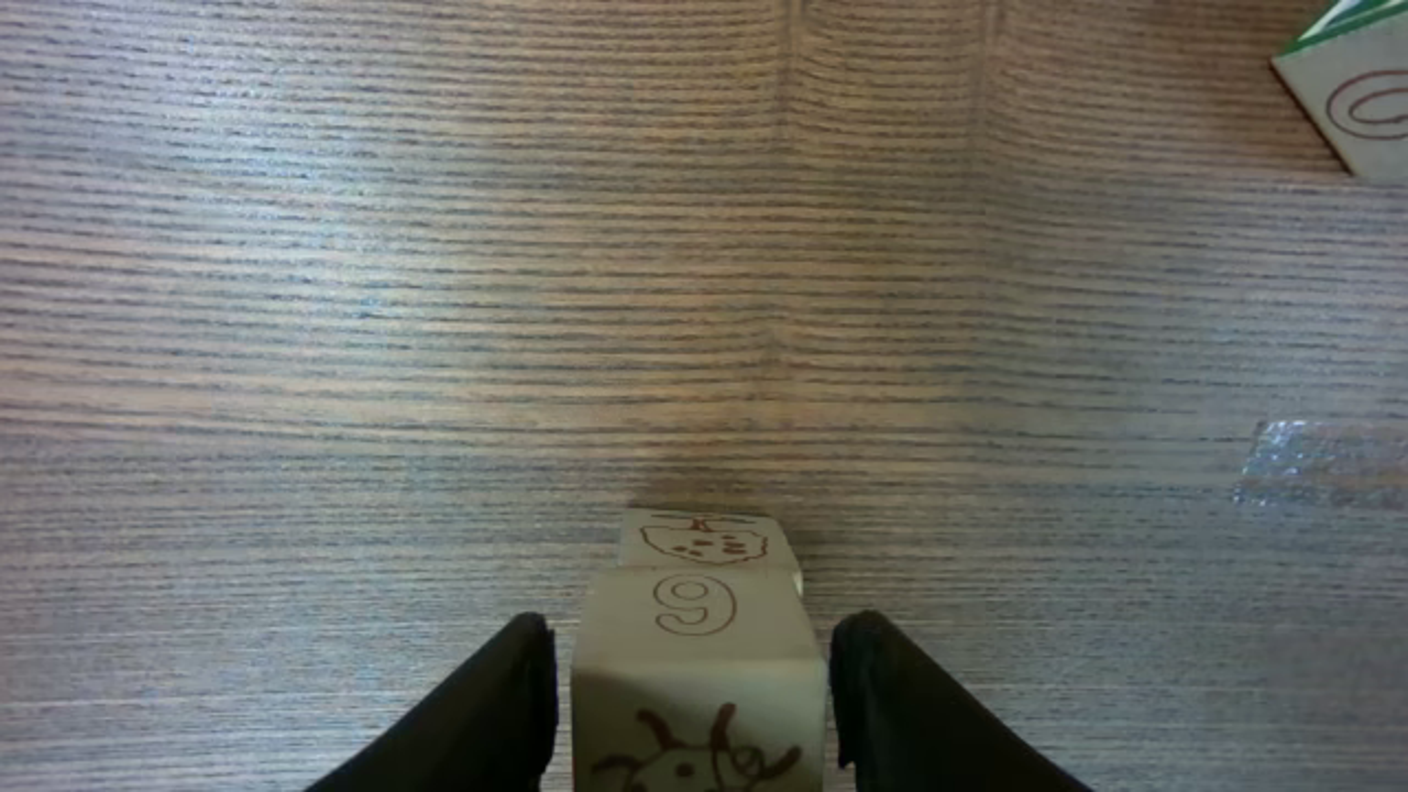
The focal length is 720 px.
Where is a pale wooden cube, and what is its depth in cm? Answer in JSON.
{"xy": [696, 661], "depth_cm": 8.1}
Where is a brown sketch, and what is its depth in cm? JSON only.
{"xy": [696, 595], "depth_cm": 9.4}
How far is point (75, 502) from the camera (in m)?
0.137
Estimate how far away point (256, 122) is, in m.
0.128
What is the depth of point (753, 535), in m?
0.130
